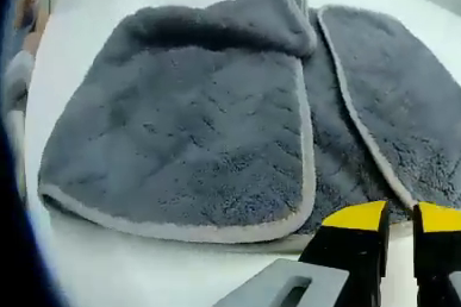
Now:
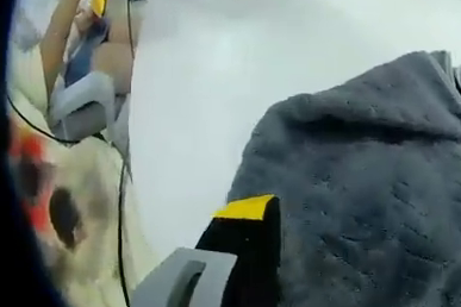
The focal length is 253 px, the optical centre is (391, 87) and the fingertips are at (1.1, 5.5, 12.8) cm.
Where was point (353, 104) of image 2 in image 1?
[184, 14]
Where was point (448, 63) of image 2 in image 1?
out of view
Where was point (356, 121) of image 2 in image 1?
[185, 30]
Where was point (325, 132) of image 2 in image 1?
[158, 40]
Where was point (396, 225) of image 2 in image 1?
[189, 116]
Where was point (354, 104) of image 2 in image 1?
[185, 14]
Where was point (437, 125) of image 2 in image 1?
[261, 32]
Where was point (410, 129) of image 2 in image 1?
[234, 36]
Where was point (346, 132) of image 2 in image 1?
[176, 41]
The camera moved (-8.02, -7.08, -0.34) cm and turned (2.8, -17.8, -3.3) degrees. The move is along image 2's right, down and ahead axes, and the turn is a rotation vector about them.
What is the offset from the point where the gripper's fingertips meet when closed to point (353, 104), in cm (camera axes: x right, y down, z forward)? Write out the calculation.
Same point in image 1: (184, 14)
Lens distortion: too large to triangulate
Depth by eye: about 19.2 cm
Right of the camera = (x - centre x) * depth / focal length = (353 - 391) * 19.2 / 253 = -2.9 cm
Down from the camera = (y - centre y) * depth / focal length = (104 - 87) * 19.2 / 253 = 1.3 cm
Offset = (right, down, depth) - fingertips = (-2.9, 1.3, 19.2) - (1.1, 5.5, 12.8) = (-4.0, -4.2, 6.4) cm
Is that point where the fingertips would close? no
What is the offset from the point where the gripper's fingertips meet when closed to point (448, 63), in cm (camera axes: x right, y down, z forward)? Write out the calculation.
Same point in image 1: out of view, so can't triangulate
Depth by eye: about 31.2 cm
Right of the camera: about 7.2 cm
Down from the camera: about -3.0 cm
Offset = (right, down, depth) - fingertips = (7.2, -3.0, 31.2) - (1.1, 5.5, 12.8) = (6.1, -8.5, 18.4) cm
Is that point where the fingertips would close? no
